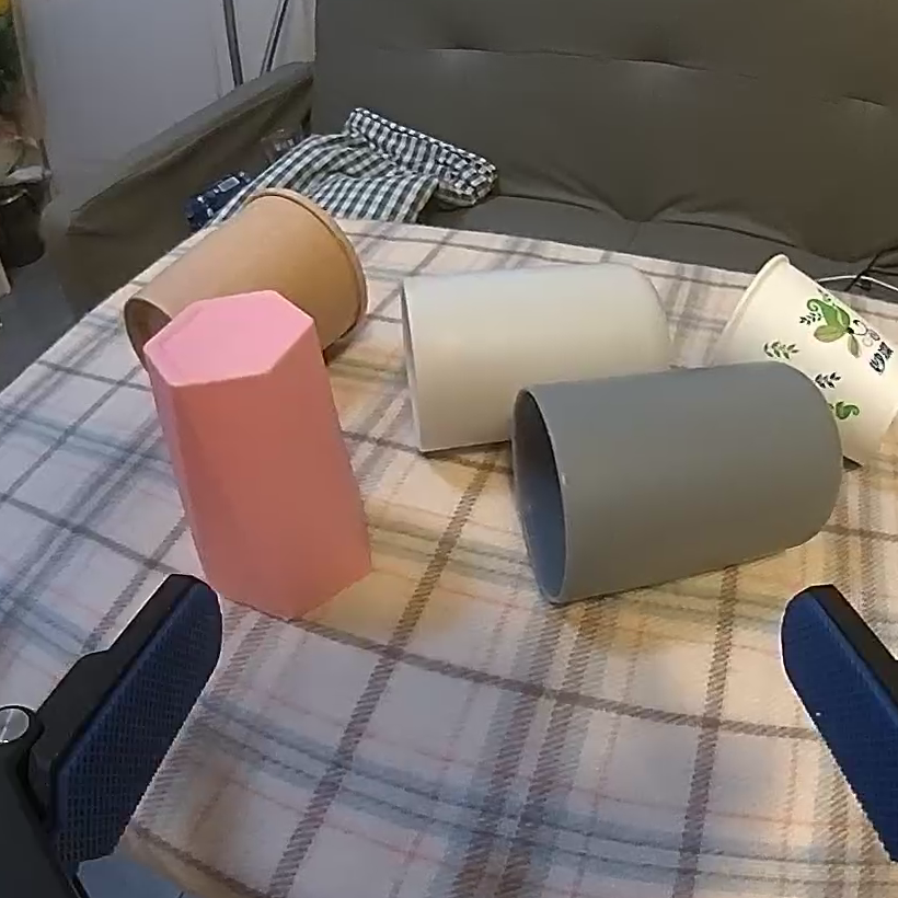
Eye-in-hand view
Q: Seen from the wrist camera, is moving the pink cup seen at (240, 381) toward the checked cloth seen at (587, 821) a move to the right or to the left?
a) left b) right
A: b)
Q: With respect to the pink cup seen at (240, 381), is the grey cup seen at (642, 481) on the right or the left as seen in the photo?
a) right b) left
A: a)
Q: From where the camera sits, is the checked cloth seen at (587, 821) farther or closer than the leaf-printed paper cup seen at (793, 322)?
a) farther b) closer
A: b)
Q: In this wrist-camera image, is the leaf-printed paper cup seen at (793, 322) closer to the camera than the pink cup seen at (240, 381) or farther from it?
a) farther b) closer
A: a)
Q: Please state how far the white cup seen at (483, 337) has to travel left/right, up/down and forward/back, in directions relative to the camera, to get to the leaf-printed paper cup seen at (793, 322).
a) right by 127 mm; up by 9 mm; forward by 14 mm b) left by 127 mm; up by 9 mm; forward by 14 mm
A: a)
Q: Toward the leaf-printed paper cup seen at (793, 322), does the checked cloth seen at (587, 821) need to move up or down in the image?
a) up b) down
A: a)
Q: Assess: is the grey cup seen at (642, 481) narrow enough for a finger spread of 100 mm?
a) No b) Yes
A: b)
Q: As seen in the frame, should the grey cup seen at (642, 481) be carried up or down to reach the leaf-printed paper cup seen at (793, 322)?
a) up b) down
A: a)
